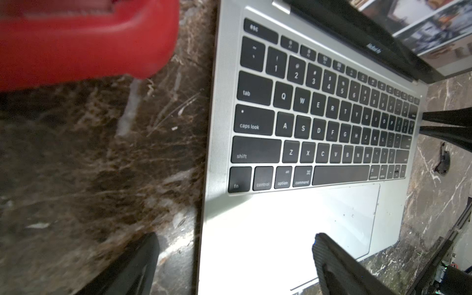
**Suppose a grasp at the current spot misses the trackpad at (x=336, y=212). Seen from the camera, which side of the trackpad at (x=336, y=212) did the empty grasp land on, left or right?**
Left

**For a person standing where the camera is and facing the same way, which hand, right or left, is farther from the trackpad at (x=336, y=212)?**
Left

